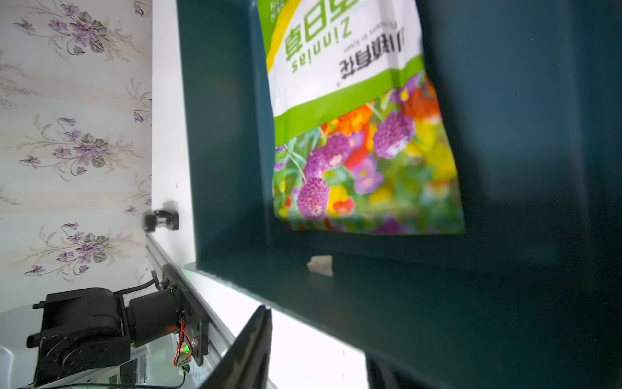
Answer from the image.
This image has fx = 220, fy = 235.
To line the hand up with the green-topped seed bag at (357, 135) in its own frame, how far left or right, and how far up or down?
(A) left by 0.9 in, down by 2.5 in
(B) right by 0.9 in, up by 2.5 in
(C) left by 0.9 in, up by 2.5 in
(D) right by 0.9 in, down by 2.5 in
B

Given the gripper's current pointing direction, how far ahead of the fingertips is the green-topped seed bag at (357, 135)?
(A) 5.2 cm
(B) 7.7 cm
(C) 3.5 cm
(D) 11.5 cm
A

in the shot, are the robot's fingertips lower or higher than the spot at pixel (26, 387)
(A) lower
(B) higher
B

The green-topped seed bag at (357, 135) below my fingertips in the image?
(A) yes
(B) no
B

